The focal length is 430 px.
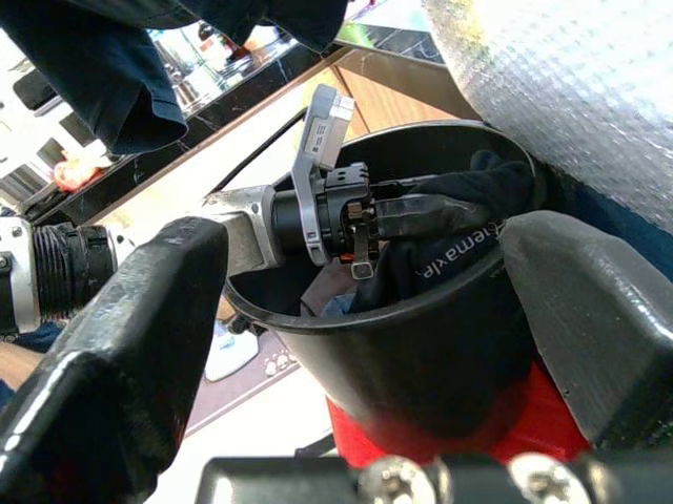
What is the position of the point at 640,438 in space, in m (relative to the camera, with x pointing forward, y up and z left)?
(0.063, -0.029, -0.046)

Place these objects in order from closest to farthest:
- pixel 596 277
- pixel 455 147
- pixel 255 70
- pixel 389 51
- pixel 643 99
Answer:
pixel 596 277, pixel 643 99, pixel 455 147, pixel 389 51, pixel 255 70

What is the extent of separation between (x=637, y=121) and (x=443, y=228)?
0.124 meters

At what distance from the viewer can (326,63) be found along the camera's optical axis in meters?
1.058

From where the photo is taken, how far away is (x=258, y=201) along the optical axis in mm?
273

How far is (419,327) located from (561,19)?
165 mm

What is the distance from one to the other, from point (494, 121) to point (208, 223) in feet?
0.935

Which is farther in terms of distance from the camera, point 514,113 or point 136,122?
point 136,122

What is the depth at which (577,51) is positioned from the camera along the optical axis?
172mm

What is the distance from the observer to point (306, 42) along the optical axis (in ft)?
1.048

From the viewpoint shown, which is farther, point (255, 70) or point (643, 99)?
point (255, 70)

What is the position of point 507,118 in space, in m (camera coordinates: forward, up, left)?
(0.289, 0.088, -0.117)

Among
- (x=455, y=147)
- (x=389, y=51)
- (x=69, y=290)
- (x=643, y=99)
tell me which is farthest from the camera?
(x=389, y=51)

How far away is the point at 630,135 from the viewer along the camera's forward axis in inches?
6.87

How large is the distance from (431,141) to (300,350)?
0.261 metres

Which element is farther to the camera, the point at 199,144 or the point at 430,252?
the point at 199,144

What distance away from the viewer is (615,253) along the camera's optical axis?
0.068 meters

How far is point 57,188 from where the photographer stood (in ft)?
4.059

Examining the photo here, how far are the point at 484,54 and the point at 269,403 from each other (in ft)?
3.134

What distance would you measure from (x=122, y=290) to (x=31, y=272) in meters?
0.184

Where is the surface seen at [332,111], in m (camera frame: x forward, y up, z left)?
(0.247, 0.079, 0.002)

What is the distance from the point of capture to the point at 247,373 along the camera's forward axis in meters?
1.156

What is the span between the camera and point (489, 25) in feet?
0.730
